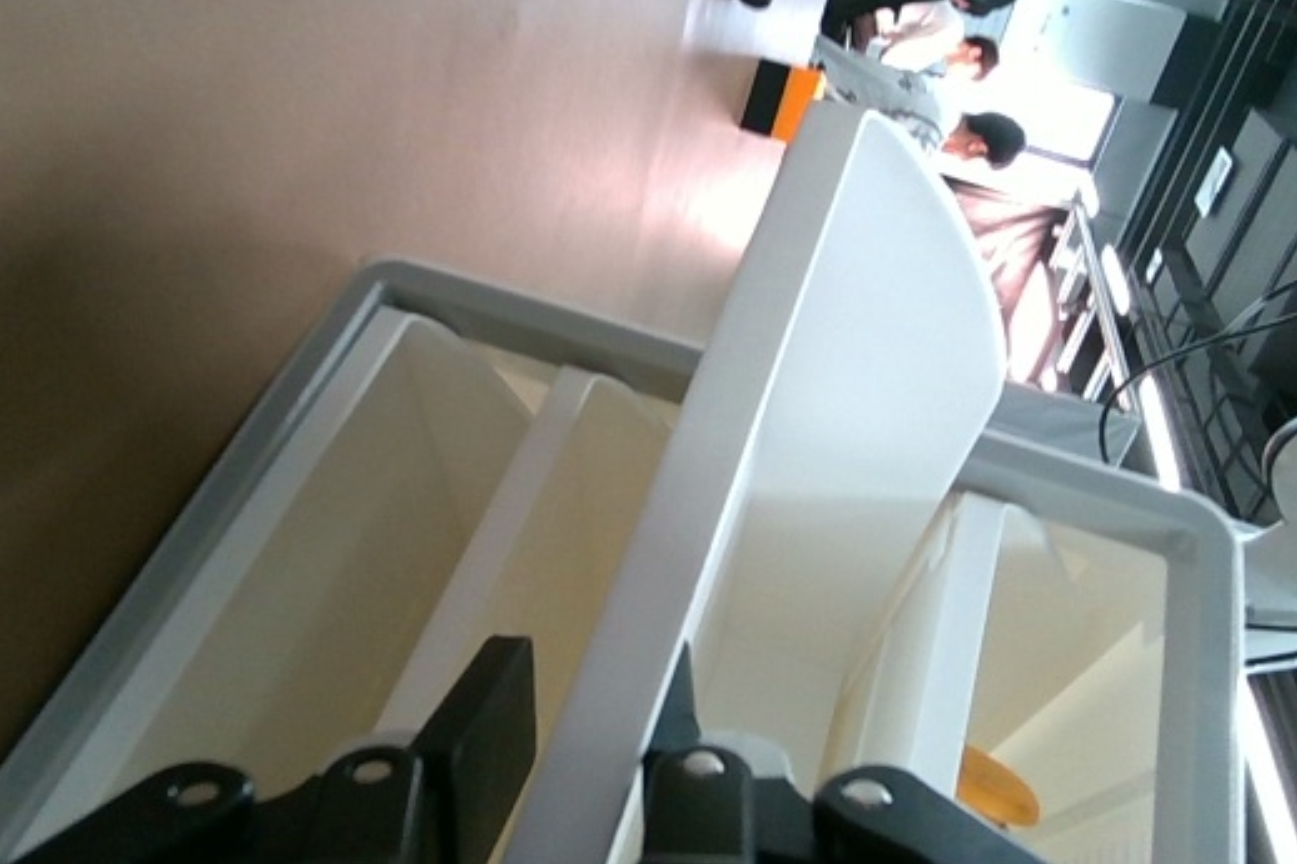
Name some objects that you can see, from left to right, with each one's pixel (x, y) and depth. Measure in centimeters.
1. orange object: [804, 86], 105.3 cm
2. orange object: [985, 785], 26.4 cm

